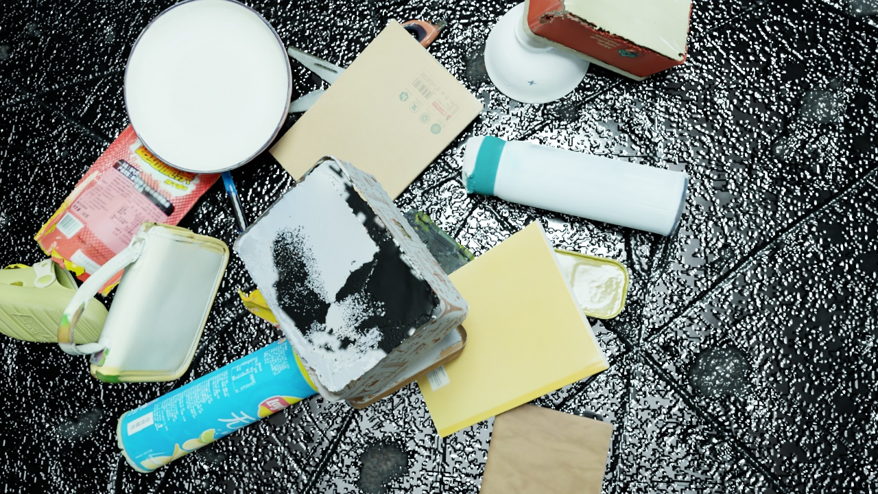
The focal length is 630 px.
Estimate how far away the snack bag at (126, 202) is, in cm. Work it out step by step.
Opposite edges: (35, 239), (218, 174)
Physical size parallel to the image plane ≈ 22.2 cm
Apparent size = √((218 - 35)² + (239 - 174)²) = 194 px
Distance from the camera = focal length × physical size / apparent size = 630 × 22.2 / 194 = 72.1 cm
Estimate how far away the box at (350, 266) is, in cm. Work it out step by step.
Opposite edges: (294, 186), (426, 371)
Physical size parallel to the image plane ≈ 21.3 cm
Apparent size = √((426 - 294)² + (371 - 186)²) = 227 px
Distance from the camera = focal length × physical size / apparent size = 630 × 21.3 / 227 = 59.1 cm
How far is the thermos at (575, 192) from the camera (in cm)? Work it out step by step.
Opposite edges: (462, 163), (683, 206)
Physical size parallel to the image plane ≈ 23.3 cm
Apparent size = √((683 - 462)² + (206 - 163)²) = 225 px
Distance from the camera = focal length × physical size / apparent size = 630 × 23.3 / 225 = 65.2 cm
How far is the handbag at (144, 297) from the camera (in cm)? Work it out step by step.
Opposite edges: (169, 225), (110, 382)
Physical size parallel to the image plane ≈ 16.9 cm
Apparent size = √((169 - 110)² + (382 - 225)²) = 168 px
Distance from the camera = focal length × physical size / apparent size = 630 × 16.9 / 168 = 63.4 cm
